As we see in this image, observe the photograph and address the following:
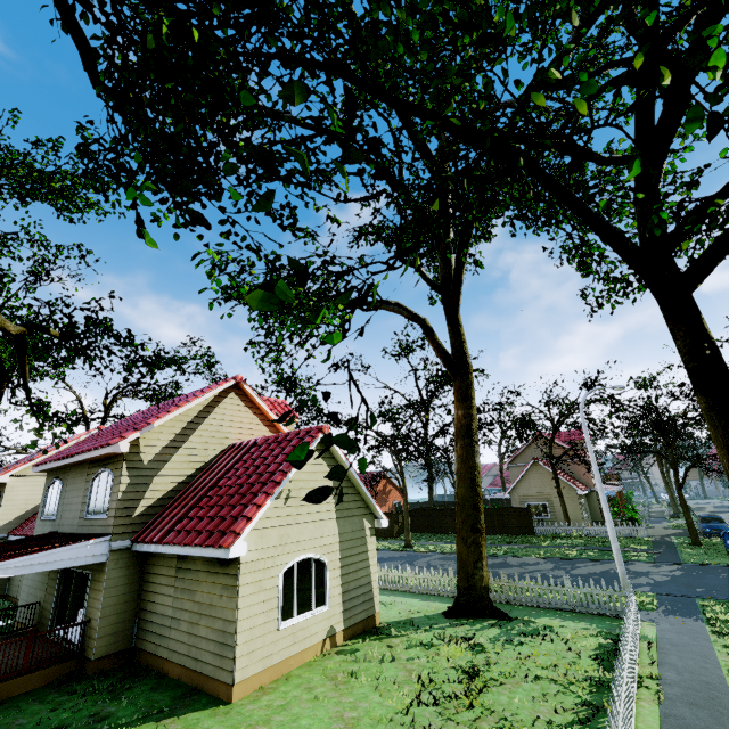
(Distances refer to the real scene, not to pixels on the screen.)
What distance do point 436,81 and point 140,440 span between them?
45.1ft

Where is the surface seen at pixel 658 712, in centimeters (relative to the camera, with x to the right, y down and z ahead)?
(591, 698, 732)

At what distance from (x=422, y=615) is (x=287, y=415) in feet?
47.5

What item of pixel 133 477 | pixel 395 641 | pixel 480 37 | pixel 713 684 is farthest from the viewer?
pixel 133 477

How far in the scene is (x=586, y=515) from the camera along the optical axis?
3391 centimetres

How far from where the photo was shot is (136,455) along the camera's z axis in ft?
40.9

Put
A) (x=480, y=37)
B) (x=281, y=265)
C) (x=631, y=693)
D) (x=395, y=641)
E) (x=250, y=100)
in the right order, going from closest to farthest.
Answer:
(x=250, y=100)
(x=480, y=37)
(x=281, y=265)
(x=631, y=693)
(x=395, y=641)

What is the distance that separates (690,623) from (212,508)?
15.6 metres

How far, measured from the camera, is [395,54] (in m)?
8.26

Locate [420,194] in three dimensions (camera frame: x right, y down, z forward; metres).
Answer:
(1.81, -5.47, 11.72)

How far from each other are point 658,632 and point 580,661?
12.5 ft

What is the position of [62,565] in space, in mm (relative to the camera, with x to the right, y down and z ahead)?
(-8563, 5692, 10320)

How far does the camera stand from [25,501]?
20.9 m

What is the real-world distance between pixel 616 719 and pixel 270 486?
8446 millimetres

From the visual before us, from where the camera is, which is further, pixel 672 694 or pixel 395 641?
pixel 395 641

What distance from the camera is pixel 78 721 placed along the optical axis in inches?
316

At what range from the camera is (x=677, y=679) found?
8438 mm

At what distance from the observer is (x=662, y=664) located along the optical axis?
9156 millimetres

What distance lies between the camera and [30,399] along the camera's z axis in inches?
233

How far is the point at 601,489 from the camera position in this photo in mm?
15648

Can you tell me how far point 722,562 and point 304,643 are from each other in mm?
22560

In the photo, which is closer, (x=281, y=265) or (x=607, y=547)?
(x=281, y=265)

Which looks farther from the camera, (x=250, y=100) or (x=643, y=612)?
(x=643, y=612)
